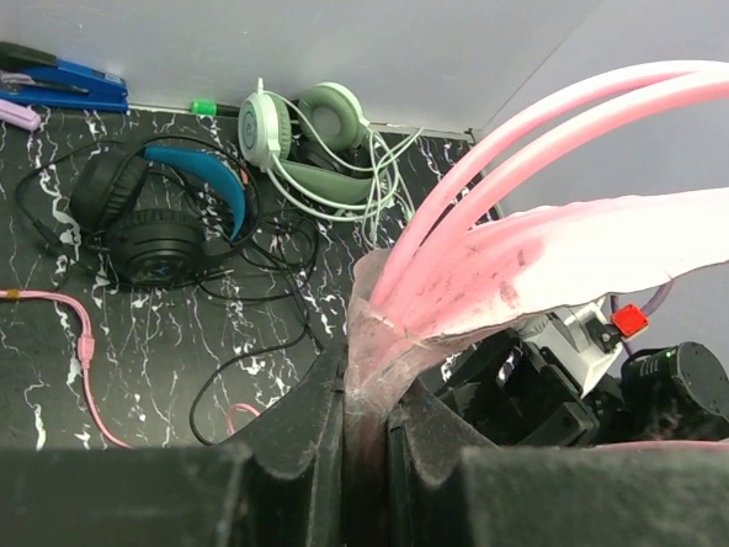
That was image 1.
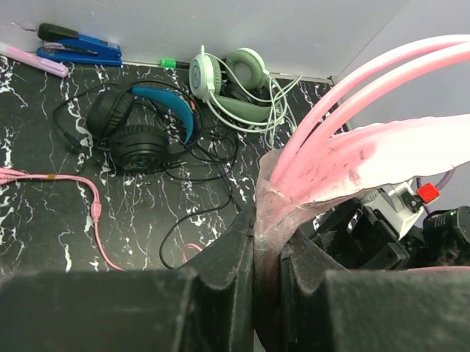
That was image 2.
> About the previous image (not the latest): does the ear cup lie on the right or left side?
Left.
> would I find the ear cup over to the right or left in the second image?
Left.
